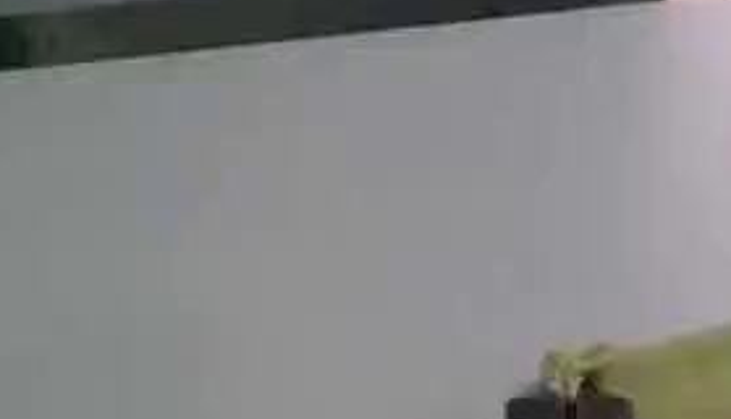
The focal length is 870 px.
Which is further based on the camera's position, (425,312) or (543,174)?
(543,174)

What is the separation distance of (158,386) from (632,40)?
11.39 inches

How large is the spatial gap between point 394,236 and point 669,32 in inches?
8.61

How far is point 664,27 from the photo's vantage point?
432mm

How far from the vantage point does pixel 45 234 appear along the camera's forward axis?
332mm

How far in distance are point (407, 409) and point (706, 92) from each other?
0.723 ft

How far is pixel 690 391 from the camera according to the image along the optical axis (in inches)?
8.49

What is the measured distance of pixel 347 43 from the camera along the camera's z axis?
461 mm

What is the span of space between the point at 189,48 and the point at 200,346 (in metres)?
1.02

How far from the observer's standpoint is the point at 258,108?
40.4 centimetres

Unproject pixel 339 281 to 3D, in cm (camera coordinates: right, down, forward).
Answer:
(-0.7, 2.3, 28.2)

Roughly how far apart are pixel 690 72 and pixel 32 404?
298 millimetres

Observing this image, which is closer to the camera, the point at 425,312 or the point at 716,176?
the point at 425,312

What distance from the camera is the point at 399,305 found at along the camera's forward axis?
0.27 meters

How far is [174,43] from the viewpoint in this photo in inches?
48.46

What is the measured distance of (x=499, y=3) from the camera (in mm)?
1226

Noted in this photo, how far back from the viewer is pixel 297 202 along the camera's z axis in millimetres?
327

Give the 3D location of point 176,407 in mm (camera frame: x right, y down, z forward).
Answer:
(-49, 53, 244)

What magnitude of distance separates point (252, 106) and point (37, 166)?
90 millimetres

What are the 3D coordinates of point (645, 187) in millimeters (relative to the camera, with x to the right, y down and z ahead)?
(103, -8, 304)
